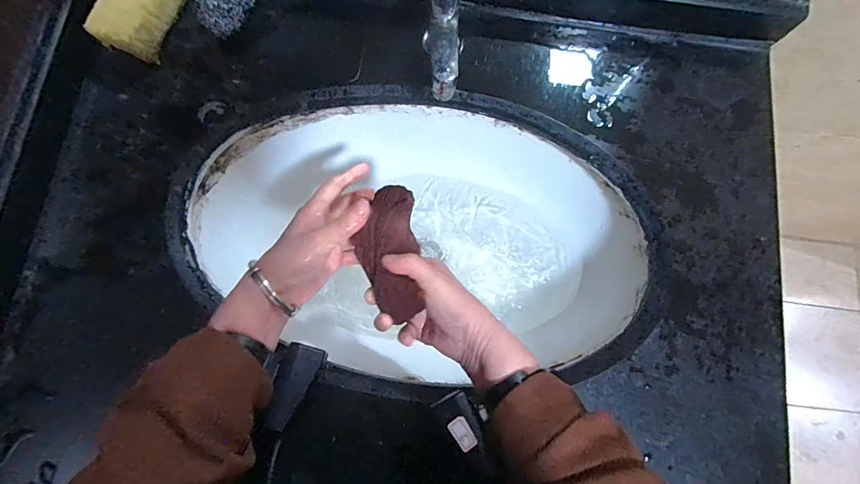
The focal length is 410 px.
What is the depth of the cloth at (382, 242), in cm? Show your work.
Endpoints: (384, 186), (401, 324)
Real span ≈ 13.0 cm
Span in the image = sqrt((401 - 384)^2 + (324 - 186)^2) = 139 px
Depth = focal length * real span / span in the image = 410 * 13.0 / 139 = 38.3 cm
